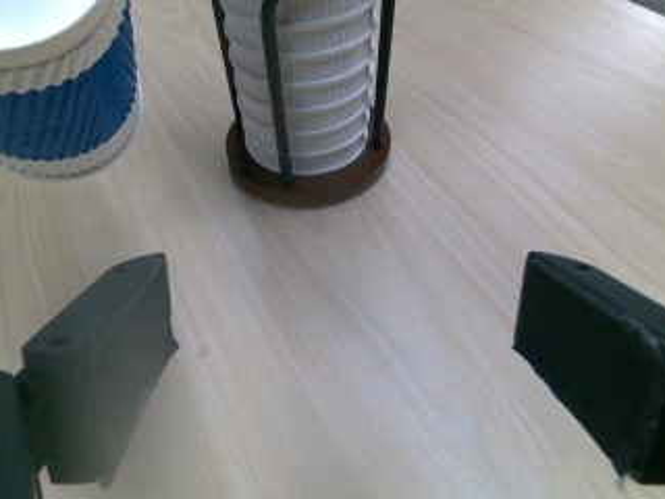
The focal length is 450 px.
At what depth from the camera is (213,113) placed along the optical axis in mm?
330

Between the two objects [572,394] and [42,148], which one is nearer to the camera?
[572,394]

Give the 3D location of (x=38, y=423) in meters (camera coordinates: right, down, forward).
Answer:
(-0.043, 0.026, 0.064)

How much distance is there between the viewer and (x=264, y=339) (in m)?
0.224

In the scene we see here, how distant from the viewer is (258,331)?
0.227 m

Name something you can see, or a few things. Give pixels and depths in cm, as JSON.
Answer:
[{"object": "tabletop", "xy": [42, 227], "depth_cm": 26.8}]

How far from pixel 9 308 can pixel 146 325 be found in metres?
0.208

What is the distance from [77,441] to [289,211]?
215 millimetres

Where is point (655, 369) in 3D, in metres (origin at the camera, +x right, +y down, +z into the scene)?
(0.046, 0.017, 0.067)

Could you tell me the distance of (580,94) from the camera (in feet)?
1.105

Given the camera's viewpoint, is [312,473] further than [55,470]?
Yes

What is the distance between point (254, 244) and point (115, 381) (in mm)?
191

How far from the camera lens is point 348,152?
27.1 centimetres

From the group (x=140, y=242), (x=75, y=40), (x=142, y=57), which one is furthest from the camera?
(x=142, y=57)

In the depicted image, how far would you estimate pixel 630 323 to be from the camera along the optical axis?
7.2 cm

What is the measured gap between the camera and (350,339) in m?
0.225

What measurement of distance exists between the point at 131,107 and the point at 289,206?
13.1cm

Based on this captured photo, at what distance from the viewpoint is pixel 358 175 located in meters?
0.274
